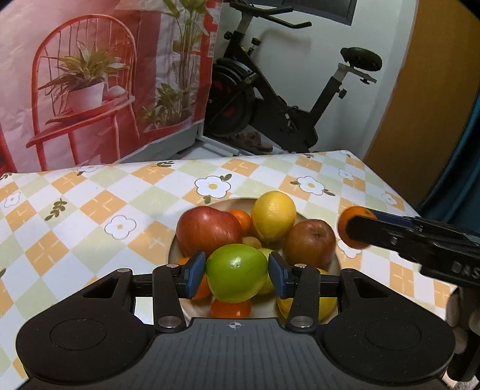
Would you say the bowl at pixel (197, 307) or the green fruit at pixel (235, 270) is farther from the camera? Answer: The bowl
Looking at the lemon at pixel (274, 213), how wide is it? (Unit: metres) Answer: 0.053 m
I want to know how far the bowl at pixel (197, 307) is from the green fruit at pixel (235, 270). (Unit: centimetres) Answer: 8.0 cm
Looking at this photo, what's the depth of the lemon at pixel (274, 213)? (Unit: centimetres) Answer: 25.0 cm
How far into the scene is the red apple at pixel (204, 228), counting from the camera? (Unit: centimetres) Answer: 21.0 cm
